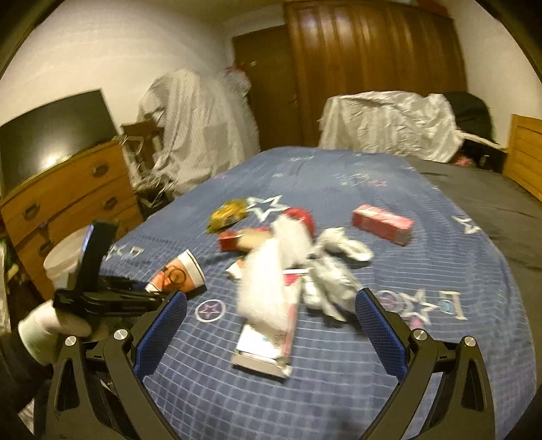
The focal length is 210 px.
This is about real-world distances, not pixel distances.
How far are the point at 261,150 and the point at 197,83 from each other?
1.43 metres

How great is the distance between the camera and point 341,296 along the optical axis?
21.4 centimetres

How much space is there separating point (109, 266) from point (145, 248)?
0.309 ft

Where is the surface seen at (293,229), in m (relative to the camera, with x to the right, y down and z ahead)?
(0.035, -0.005, 0.313)

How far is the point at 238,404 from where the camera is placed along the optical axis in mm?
143

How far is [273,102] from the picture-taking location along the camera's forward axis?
2303 millimetres

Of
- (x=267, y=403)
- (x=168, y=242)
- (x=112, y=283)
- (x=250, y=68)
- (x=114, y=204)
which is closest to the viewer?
(x=267, y=403)

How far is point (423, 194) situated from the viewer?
0.54 meters

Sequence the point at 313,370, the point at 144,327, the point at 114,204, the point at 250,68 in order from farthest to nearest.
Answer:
the point at 250,68 → the point at 114,204 → the point at 313,370 → the point at 144,327

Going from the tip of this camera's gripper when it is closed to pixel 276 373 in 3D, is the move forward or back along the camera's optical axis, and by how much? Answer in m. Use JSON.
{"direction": "forward", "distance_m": 0.033}

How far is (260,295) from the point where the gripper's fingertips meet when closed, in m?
0.08

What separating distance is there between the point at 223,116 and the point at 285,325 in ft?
6.15

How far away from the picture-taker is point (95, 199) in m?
0.74

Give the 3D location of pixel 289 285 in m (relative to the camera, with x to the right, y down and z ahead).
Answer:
(0.022, 0.060, 0.230)

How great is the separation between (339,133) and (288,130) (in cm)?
127.2

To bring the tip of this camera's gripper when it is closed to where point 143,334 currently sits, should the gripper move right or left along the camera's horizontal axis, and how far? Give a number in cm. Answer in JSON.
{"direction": "left", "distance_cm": 5.7}

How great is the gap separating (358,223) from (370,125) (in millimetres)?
1258

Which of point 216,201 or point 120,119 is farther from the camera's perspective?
point 120,119

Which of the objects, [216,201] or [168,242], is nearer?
[168,242]

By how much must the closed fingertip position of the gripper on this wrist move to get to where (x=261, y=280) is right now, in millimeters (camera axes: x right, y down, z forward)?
(-11, 15, 92)

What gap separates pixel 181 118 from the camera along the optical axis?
125.7cm

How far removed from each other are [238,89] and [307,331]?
2564 millimetres

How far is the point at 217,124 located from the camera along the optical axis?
152.6 centimetres

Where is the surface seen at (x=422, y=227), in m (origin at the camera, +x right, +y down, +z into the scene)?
(0.350, -0.011, 0.388)

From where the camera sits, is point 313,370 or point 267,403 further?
point 313,370

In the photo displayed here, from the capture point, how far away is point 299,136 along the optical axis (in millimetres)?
2444

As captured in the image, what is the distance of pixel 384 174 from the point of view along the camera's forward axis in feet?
2.40
